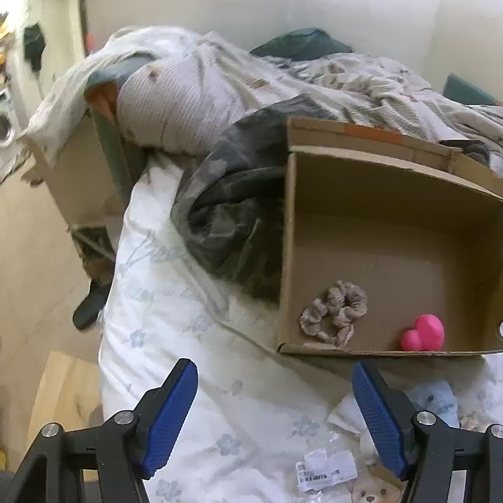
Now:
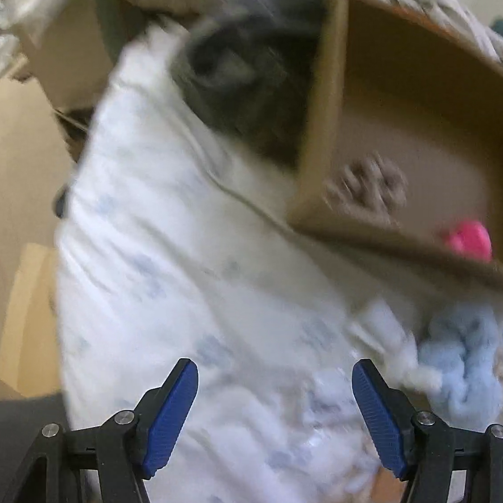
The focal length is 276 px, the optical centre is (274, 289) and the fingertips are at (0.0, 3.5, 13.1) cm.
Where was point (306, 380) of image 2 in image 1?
[299, 460]
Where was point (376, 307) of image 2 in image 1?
[349, 402]
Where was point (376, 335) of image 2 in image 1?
[351, 422]
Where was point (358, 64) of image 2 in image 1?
[315, 203]
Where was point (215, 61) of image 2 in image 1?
[206, 217]
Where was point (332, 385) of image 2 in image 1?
[319, 460]
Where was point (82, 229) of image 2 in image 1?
[120, 356]
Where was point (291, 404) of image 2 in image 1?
[289, 478]
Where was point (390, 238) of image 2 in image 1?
[353, 351]
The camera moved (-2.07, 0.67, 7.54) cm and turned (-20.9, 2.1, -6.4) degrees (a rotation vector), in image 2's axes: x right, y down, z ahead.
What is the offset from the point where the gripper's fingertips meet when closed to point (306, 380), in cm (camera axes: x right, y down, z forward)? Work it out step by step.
Same point in image 1: (299, 460)
Lens distortion: too large to triangulate
Depth by eye ≈ 18.2 cm
Right of the camera ≈ 2.2 cm
Down from the camera ≈ 6.3 cm
Offset = (right, down, depth) − fingertips = (2.2, 6.3, 18.2) − (0.0, 3.5, 13.1) = (2.2, 2.8, 5.1) cm
Would closing now pinch that exact spot? no
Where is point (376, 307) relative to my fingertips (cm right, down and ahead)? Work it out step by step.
Same point in image 1: (349, 402)
Lens distortion: significant, but it mostly cancels in the depth
With the camera's turn undone = (349, 402) rotated by (20.9, -2.1, 6.4) degrees = (326, 302)
Shift in x = 326 − 376 = -50 px
Pixels from centre = 326 − 274 = 52 px
Depth = (focal length × move right − pixels from centre × move ahead) / shift = (276 × (-2.07) − 52 × 7.54) / (-50) = (-571.32 − 392.08) / (-50) = -963.4 / (-50) = 19.3 cm
Right of the camera ≈ 7.5 cm
Down from the camera ≈ 1.3 cm
Offset = (right, down, depth) − fingertips = (7.5, 1.3, 19.3) − (0.0, 3.5, 13.1) = (7.5, -2.2, 6.2) cm
Would closing now pinch that exact spot? no
